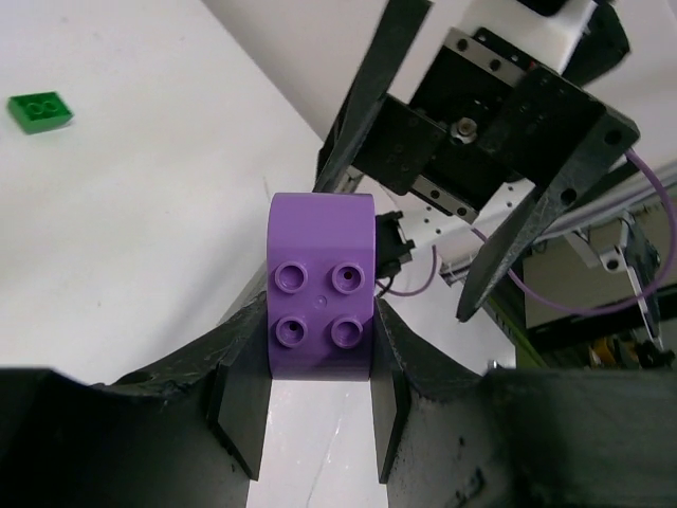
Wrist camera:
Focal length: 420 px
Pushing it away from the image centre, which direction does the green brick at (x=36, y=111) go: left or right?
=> Left
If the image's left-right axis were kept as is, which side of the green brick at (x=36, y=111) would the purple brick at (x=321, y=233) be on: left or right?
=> Right
